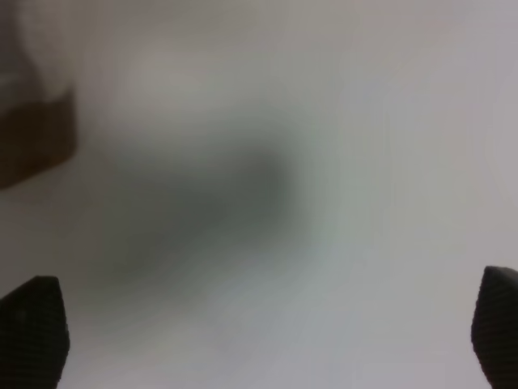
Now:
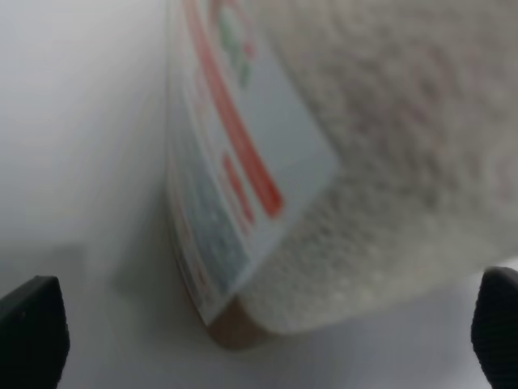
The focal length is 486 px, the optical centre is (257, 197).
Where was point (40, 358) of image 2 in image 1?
on the gripper
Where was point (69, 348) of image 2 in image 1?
on the gripper
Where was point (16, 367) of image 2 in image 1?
on the gripper
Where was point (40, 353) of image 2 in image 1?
on the gripper
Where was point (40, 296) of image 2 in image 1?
on the gripper
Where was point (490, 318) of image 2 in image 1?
on the gripper
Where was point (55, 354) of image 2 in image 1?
on the gripper
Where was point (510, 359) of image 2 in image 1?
on the gripper
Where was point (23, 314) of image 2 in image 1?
on the gripper
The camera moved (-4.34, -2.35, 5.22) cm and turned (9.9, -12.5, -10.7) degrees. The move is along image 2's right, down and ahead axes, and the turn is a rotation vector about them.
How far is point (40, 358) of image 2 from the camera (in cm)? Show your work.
In image 1: it moves with the camera, so can't triangulate
Depth by eye: about 10.6 cm
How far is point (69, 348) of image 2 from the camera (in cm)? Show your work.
In image 1: it moves with the camera, so can't triangulate
Depth by eye: about 12.1 cm
